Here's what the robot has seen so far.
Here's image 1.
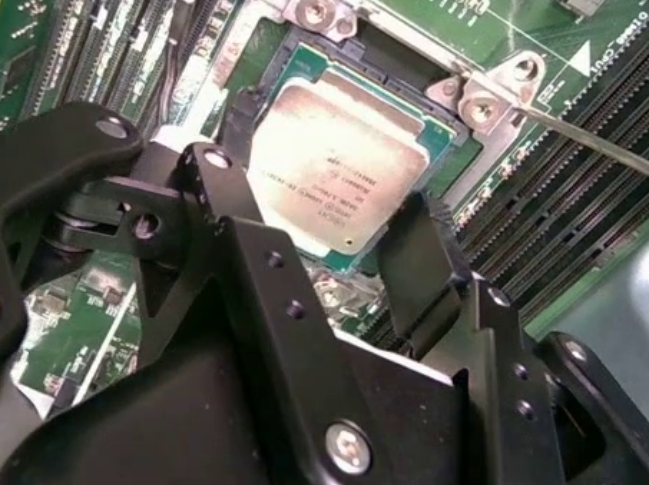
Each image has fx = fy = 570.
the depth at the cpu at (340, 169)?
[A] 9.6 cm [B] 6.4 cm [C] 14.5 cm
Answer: C
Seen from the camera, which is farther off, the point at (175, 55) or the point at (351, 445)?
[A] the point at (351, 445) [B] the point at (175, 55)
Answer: B
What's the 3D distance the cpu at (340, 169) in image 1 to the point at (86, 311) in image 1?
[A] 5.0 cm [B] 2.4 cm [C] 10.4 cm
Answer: C
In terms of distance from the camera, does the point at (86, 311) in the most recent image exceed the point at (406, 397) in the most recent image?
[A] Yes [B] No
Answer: A
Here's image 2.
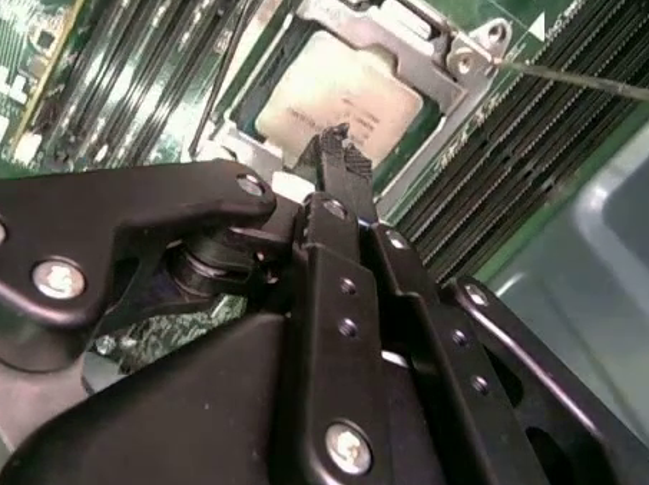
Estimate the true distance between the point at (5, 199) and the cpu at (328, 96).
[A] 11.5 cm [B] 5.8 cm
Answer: A
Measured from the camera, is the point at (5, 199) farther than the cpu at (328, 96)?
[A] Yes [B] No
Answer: B
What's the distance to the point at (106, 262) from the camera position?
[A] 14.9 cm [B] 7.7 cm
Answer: B
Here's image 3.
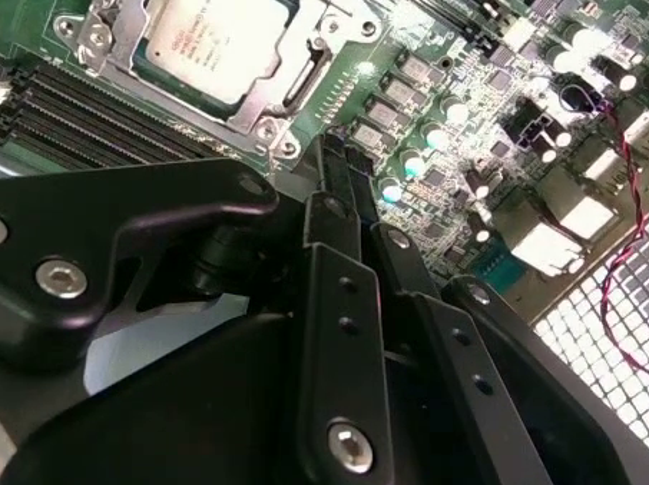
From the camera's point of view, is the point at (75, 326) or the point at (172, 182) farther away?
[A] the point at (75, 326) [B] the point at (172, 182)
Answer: B
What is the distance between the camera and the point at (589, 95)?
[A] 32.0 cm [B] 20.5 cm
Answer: B
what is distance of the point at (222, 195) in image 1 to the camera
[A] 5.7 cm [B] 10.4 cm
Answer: B
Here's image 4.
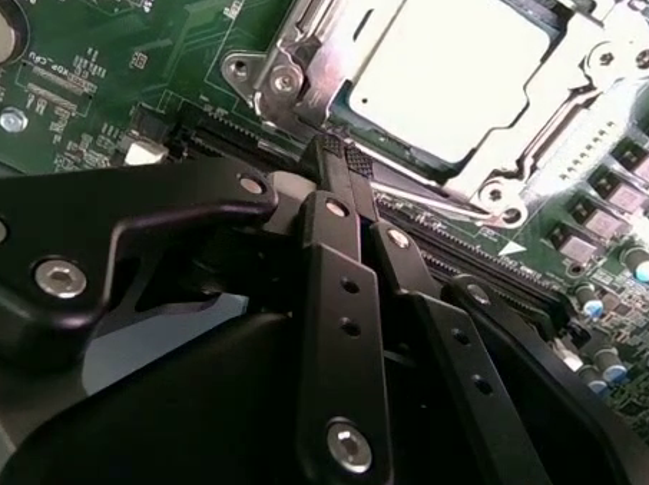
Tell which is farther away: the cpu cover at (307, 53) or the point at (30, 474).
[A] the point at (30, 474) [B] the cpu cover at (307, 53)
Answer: B
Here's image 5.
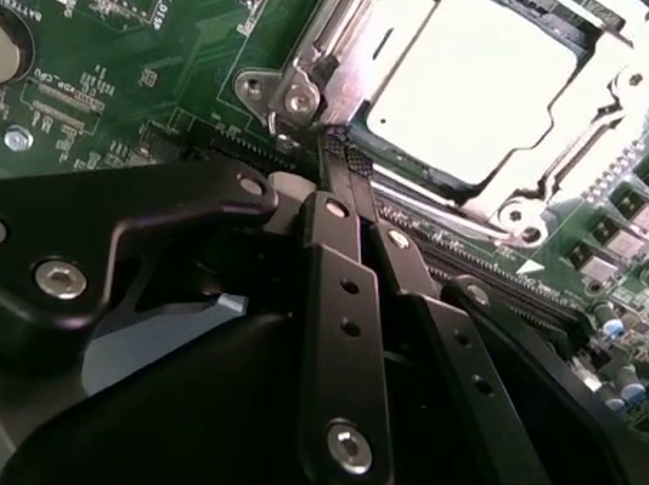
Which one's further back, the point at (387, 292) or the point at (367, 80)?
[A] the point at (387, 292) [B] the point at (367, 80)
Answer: B
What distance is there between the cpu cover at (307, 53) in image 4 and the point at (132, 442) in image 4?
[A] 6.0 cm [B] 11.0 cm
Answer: B
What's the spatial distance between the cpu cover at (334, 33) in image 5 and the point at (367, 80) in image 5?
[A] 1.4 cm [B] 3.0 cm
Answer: A
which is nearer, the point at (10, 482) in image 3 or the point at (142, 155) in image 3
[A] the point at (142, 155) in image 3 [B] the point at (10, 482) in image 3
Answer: B
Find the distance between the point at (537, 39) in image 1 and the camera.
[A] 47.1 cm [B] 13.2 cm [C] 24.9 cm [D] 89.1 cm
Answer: B
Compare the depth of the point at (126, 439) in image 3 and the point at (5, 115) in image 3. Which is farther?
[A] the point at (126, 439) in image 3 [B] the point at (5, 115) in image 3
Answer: B
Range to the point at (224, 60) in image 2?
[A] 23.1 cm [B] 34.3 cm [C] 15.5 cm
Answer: C
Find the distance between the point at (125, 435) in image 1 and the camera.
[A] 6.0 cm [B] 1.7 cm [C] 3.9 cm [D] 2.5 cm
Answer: A
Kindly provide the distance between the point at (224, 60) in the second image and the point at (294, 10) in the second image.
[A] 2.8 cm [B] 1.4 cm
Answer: A
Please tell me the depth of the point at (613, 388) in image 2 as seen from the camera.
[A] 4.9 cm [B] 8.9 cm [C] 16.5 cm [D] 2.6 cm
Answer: C
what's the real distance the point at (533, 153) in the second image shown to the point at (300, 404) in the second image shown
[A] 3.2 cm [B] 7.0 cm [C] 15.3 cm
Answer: C
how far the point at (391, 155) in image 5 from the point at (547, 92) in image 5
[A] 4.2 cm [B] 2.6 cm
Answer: A
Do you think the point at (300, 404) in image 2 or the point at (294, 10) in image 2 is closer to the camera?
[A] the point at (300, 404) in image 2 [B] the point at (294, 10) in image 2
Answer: A
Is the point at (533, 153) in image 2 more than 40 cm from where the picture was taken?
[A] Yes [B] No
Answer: B
